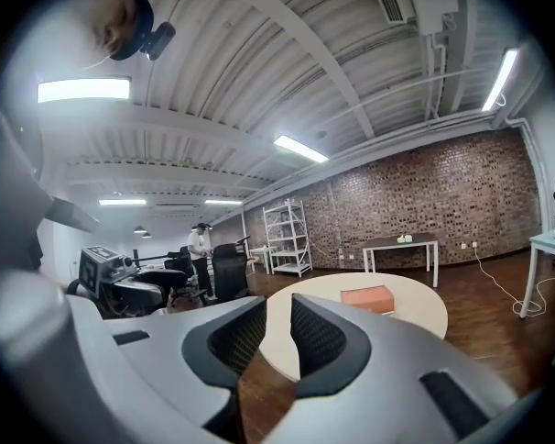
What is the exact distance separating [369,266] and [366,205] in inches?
52.52

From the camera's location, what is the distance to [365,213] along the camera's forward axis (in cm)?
263.0

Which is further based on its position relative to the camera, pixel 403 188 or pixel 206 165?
pixel 206 165

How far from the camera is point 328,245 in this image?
3340 millimetres

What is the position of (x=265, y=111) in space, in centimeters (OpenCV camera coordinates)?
(-18.3, -156.4, 164.6)

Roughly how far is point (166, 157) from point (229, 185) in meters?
1.64

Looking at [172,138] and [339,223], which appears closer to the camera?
[172,138]

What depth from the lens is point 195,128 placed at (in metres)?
1.44

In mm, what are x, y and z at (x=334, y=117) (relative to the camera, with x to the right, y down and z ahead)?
(764, -1398, 1510)

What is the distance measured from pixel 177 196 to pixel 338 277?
496.0 cm

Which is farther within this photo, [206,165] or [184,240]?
[184,240]

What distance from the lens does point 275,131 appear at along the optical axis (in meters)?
2.14

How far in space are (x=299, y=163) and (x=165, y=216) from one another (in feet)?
17.58

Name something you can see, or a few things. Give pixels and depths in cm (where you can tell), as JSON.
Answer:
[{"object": "block", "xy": [368, 300], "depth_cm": 50.7}, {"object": "person", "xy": [198, 250]}]

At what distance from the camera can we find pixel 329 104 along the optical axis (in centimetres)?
160.0

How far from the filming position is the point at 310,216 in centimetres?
361.1

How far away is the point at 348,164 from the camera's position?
9.045 ft

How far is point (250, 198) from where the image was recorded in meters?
4.54
